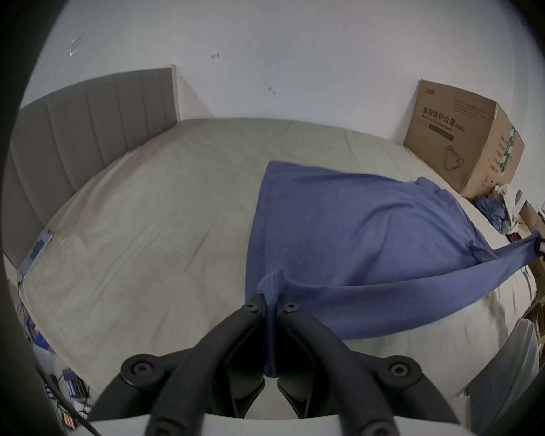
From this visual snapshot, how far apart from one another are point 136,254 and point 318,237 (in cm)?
29.1

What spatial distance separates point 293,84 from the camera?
32.61 inches

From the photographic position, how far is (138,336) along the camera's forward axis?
139 millimetres

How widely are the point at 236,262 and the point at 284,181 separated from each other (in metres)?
0.23

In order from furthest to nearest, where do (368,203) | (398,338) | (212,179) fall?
(212,179) > (368,203) > (398,338)

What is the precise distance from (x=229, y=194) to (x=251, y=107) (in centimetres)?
83.9

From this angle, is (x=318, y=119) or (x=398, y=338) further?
(x=318, y=119)

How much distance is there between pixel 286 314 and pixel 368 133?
4.069 ft

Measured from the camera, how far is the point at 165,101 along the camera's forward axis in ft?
2.45

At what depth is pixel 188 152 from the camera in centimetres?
51.5

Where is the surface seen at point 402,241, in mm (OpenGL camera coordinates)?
(246, -45, -281)

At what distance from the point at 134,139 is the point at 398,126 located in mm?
1507

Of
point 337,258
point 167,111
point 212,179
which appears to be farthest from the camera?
point 167,111

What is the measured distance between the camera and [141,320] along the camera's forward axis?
0.15 metres

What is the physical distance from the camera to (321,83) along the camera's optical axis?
81.1 centimetres

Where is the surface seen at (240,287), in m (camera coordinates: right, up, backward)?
(-0.039, -0.085, -0.210)

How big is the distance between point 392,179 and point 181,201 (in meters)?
0.55

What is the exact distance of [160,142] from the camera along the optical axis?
61.2 centimetres

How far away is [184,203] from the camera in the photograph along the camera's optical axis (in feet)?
1.06

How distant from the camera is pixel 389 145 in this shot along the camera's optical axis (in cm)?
83.4

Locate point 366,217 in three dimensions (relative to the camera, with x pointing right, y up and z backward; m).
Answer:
(0.183, 0.001, -0.320)

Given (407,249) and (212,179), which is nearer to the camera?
(407,249)

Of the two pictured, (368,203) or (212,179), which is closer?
(368,203)
